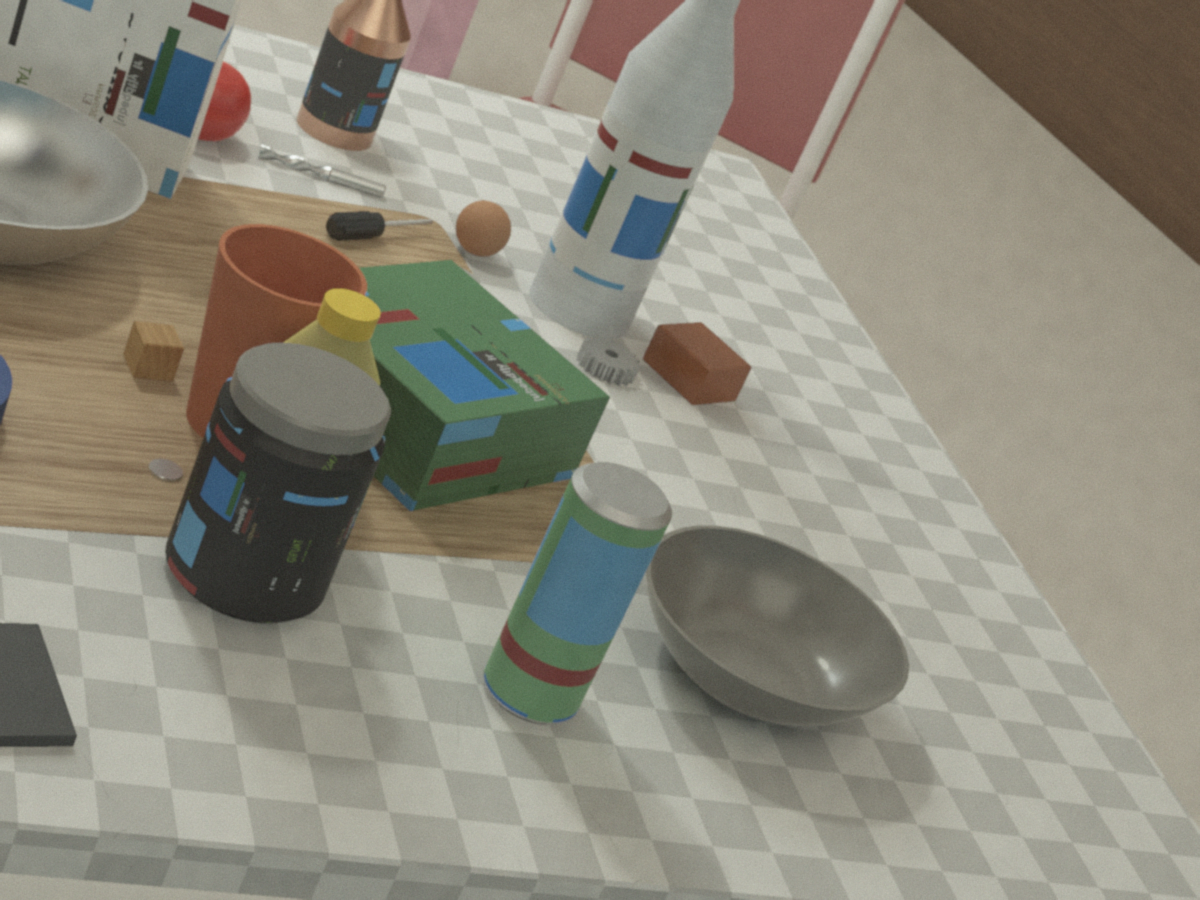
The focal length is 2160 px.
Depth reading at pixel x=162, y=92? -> 4.6 feet.
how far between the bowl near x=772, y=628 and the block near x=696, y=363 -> 0.9 feet.
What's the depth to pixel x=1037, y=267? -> 15.4 feet.
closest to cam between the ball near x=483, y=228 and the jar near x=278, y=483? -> The jar.
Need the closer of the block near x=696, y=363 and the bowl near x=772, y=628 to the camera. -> The bowl.
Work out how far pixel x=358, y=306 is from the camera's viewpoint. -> 3.7 feet.
